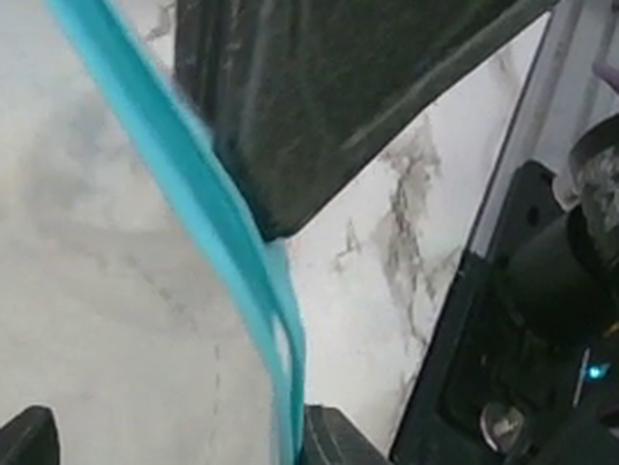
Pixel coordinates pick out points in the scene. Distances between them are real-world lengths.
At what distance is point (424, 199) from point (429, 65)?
1.469ft

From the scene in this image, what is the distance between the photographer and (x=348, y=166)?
0.12 meters

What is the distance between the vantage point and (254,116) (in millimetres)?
107

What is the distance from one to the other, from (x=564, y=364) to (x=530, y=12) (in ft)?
1.43

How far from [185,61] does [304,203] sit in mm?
22

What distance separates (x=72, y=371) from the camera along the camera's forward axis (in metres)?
0.37

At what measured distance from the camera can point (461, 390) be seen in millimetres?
501

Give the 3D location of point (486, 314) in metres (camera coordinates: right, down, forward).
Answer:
(0.092, 0.044, 0.533)

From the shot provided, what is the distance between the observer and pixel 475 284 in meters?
0.55

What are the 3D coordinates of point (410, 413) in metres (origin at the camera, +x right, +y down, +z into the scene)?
(0.048, 0.088, 0.485)

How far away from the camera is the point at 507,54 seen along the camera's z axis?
0.68m

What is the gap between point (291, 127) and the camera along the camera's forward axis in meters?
0.11

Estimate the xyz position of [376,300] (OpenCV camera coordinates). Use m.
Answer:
(0.033, 0.035, 0.514)

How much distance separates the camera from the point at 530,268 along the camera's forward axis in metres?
0.53

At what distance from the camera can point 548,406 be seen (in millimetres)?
523
